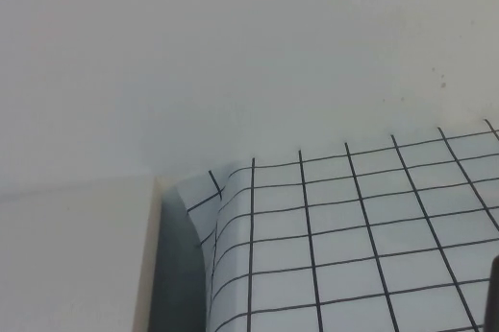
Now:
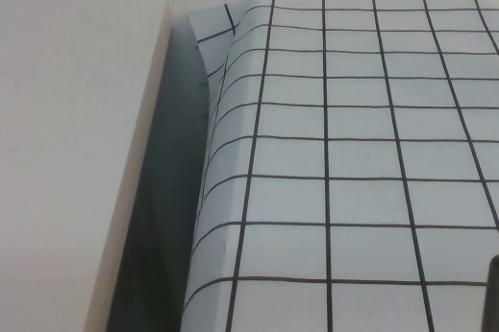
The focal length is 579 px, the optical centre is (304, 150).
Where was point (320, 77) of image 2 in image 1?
[305, 235]
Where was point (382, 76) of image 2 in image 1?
[363, 224]
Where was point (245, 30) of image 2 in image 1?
[230, 194]
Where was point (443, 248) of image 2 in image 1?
out of view
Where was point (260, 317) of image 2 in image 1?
out of view
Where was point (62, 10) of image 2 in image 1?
[58, 202]
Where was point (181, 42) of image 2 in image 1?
[172, 212]
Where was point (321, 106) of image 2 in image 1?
[310, 266]
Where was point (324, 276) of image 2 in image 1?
out of view
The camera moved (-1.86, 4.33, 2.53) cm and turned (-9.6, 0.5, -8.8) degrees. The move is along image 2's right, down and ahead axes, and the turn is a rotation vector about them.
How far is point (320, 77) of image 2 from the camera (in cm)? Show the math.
Same point in image 1: (305, 235)
Lens distortion: small
With the camera's turn undone = (305, 235) rotated by (9.6, -0.5, 8.8) degrees = (294, 137)
Disparity in y = 137 - 77 = 60 px
Pixels from centre = 137 - 150 = -13 px
Depth = (focal length * move down - pixels from centre * move ahead) / disparity = (579 * 4.33 - (-13) * 2.53) / 60 = (2507.07 - (-32.89)) / 60 = 2539.96 / 60 = 42.3 cm
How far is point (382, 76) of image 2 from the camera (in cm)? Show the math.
Same point in image 1: (363, 224)
Lens distortion: small
With the camera's turn undone = (363, 224) rotated by (9.6, -0.5, 8.8) degrees = (353, 135)
Disparity in y = 135 - 76 = 59 px
Pixels from centre = 135 - 150 = -15 px
Depth = (focal length * move down - pixels from centre * move ahead) / disparity = (579 * 4.33 - (-15) * 2.53) / 59 = (2507.07 - (-37.95)) / 59 = 2545.02 / 59 = 43.1 cm
